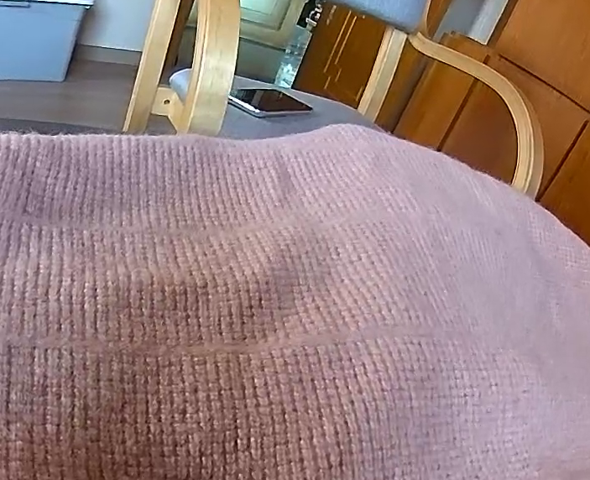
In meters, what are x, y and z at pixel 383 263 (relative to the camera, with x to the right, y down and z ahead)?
(0.033, 0.008, 0.195)

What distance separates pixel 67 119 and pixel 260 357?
168.7 centimetres

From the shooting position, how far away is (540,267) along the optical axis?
0.812 feet

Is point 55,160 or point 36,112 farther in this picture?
point 36,112

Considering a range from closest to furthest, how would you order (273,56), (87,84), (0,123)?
(0,123), (87,84), (273,56)

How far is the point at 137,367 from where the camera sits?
12.4cm

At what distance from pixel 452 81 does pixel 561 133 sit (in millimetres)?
436

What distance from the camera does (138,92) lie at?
0.809m

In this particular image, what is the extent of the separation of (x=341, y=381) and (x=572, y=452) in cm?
10.1

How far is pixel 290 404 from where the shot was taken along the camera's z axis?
5.21 inches

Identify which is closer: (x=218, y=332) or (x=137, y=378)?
(x=137, y=378)

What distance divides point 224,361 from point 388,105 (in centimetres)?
190.0

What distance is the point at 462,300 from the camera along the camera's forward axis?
0.645 ft

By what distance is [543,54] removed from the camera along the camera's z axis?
125.1 centimetres

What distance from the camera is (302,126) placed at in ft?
2.282

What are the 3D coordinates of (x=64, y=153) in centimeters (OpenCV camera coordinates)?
(-8.2, -3.5, 17.5)

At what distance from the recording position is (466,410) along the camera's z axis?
0.156 meters

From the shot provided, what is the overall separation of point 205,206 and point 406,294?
0.080 metres

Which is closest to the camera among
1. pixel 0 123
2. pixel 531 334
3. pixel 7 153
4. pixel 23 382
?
pixel 23 382

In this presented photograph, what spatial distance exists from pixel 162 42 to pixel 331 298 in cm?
72.5

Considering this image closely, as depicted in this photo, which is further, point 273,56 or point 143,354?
point 273,56

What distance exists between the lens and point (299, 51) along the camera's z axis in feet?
10.424

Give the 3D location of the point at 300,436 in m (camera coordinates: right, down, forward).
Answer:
(0.002, 0.050, 0.127)
